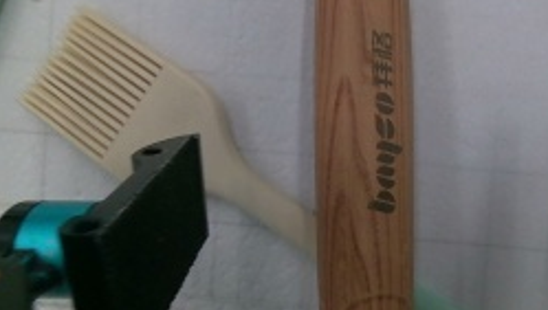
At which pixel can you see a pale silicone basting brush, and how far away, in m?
(119,100), 0.128 m

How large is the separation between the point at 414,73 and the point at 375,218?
4.2cm

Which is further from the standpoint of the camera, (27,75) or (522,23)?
(27,75)

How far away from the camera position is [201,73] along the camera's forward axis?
0.128 metres

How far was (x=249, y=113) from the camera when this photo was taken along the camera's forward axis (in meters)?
0.126

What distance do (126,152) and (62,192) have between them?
0.90 inches

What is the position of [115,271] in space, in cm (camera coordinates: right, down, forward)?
(-2.0, 1.5, 6.6)

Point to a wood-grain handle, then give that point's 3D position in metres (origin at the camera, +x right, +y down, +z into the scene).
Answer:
[364, 128], at (0.019, -0.006, 0.099)

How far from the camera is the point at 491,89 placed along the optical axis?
0.379ft

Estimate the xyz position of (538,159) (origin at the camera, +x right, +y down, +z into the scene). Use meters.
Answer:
(0.068, 0.001, 0.115)

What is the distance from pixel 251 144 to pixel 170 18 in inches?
1.53

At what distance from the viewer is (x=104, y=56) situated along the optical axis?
5.08 inches

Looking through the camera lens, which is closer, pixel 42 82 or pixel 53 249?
pixel 53 249

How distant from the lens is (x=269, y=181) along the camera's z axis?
0.415 feet

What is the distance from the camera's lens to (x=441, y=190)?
4.70 inches

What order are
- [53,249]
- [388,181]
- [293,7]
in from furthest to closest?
[293,7], [388,181], [53,249]

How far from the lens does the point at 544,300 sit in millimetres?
117

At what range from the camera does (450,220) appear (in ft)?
0.392

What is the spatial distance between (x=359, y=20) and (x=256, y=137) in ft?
0.138
